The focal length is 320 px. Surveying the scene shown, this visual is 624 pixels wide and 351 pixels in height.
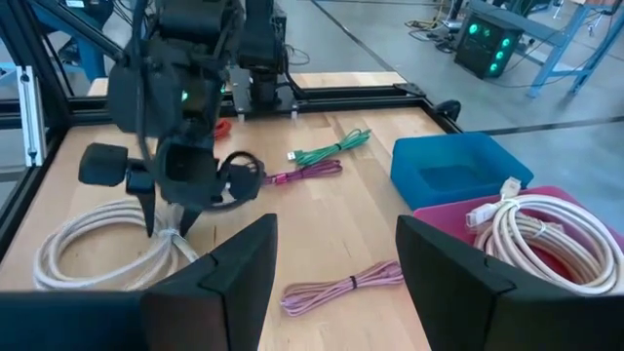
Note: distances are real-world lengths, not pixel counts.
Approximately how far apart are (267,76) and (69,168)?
36.1 centimetres

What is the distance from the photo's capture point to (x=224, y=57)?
30.3 centimetres

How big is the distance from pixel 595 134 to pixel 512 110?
2.087 feet

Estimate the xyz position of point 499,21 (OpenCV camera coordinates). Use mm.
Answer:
(1817, -1468, 3028)

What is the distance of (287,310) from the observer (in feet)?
1.135

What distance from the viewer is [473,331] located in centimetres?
6.6

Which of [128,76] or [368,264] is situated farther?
[368,264]

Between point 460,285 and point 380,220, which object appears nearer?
point 460,285

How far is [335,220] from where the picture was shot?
454 mm

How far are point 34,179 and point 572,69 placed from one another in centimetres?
387.5

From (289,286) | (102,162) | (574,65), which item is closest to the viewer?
(102,162)

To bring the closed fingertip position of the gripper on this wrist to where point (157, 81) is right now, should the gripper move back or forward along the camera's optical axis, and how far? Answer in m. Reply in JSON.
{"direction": "forward", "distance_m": 0.145}

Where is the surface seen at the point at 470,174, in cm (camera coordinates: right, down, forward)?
(28.4, 0.0, 56.3)

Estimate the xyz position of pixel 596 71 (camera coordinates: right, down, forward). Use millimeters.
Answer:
(3247, -1165, 3578)

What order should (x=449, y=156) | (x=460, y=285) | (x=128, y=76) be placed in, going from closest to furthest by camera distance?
(x=460, y=285) < (x=128, y=76) < (x=449, y=156)

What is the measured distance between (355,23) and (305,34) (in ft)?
2.865

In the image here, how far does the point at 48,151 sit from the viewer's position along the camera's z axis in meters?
0.494

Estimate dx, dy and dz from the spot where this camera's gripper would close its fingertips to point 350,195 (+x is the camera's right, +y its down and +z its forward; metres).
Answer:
(0.050, 0.015, 0.387)

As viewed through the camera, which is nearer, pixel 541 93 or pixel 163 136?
pixel 163 136

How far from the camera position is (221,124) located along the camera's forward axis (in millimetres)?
587

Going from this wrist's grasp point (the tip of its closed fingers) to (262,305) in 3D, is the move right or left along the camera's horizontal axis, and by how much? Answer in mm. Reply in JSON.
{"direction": "left", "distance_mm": 24}

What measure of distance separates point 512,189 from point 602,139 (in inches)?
115.93

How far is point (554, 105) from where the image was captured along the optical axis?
2.871 m

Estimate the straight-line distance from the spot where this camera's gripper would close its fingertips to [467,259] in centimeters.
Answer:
4.5

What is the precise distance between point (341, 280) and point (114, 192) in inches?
13.55

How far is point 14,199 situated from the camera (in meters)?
0.420

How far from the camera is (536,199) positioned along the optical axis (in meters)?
0.395
